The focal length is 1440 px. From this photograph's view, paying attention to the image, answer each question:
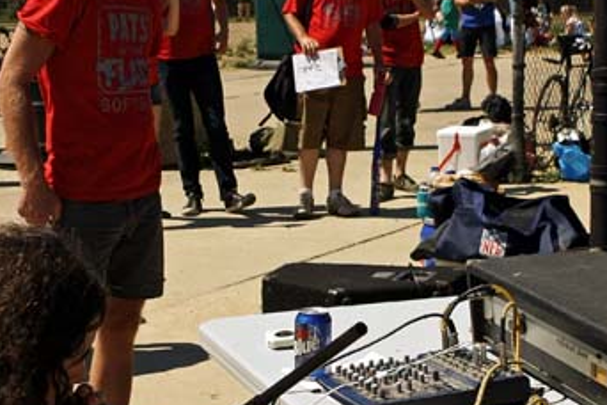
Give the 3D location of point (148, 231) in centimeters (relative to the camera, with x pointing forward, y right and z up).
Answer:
(485, -51, -10)

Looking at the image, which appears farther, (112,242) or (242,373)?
(112,242)

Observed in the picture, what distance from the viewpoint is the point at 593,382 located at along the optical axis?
3029 millimetres

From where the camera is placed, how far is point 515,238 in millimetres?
5897

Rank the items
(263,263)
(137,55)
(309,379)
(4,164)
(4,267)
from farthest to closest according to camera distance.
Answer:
(4,164)
(263,263)
(137,55)
(309,379)
(4,267)

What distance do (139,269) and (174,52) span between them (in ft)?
17.2

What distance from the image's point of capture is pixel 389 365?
11.0 feet

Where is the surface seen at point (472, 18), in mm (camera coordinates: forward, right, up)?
(14760, 1738, 1885)

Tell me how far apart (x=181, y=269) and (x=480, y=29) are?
7178 mm

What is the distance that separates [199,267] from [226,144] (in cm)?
189

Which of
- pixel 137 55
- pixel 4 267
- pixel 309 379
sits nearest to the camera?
pixel 4 267

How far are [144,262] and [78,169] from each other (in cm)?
38

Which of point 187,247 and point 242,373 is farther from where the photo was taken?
point 187,247

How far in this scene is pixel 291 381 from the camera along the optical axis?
2.81m

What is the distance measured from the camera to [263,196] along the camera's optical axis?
35.4 feet

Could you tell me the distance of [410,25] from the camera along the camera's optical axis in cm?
1096

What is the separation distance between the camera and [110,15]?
4637mm

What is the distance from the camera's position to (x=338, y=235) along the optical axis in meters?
9.20

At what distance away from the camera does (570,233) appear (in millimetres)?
5859

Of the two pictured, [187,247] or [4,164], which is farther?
[4,164]

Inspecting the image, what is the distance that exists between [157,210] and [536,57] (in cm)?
1656

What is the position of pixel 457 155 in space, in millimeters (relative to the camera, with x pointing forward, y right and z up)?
(9451, 1008, 309)

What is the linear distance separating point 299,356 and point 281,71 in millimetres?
7126
